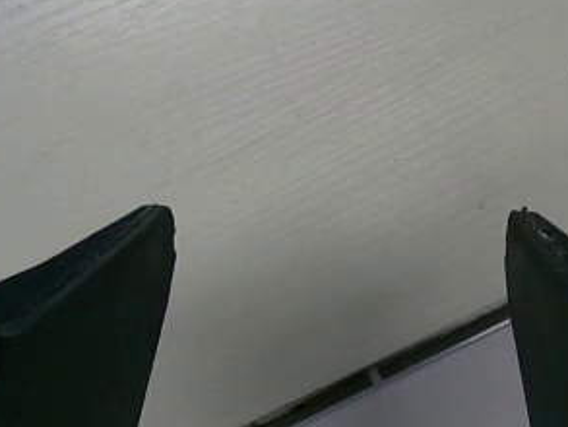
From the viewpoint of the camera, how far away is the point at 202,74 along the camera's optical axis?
266mm

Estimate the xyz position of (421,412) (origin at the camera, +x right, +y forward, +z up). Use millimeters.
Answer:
(52, 289, -74)

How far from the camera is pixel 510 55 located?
0.877 feet

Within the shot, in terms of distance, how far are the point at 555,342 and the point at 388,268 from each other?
0.571 ft

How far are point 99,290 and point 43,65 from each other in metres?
0.170

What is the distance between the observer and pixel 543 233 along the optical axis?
0.121 meters

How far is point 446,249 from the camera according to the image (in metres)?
0.280

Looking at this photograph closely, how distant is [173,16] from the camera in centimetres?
26.3

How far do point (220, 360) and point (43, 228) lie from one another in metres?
0.078

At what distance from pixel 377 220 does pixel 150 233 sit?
15.0 cm

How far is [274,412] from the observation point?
29.1 centimetres

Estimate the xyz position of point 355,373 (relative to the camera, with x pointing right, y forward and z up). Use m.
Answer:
(0.027, 0.289, -0.059)

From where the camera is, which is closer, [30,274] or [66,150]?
[30,274]

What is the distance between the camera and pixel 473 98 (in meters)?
0.270

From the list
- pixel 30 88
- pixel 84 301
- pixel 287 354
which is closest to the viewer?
pixel 84 301

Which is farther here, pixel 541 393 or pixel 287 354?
pixel 287 354

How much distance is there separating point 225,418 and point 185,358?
2.7 cm

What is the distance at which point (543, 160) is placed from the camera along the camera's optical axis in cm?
27.5

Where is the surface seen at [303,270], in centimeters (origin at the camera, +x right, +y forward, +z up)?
(0.8, 28.0, -2.0)

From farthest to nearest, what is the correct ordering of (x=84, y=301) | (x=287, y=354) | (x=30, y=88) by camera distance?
(x=287, y=354)
(x=30, y=88)
(x=84, y=301)

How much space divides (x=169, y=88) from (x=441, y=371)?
0.143m

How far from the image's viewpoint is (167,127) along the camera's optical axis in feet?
0.885
